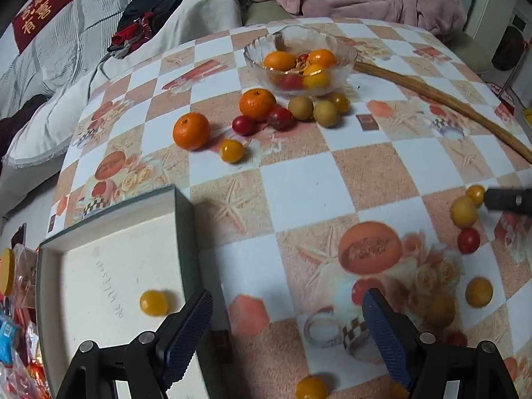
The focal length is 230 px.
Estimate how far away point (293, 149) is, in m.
0.202
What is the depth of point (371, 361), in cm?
13.7
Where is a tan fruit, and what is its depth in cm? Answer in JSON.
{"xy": [300, 105], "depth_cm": 19.6}
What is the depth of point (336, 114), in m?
0.194
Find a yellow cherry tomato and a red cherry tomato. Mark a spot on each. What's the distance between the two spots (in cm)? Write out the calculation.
Yellow cherry tomato: at (231, 149), depth: about 18.6 cm
Red cherry tomato: at (468, 238), depth: about 14.6 cm
Offset in the image plane: about 21.0 cm
Depth offset = 18.6 - 14.6 = 4.0 cm
Distance = sqrt(offset in the image plane^2 + depth offset^2) = sqrt(21.0^2 + 4.0^2) = 21.4 cm
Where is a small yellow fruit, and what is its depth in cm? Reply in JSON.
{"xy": [464, 215], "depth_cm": 15.1}
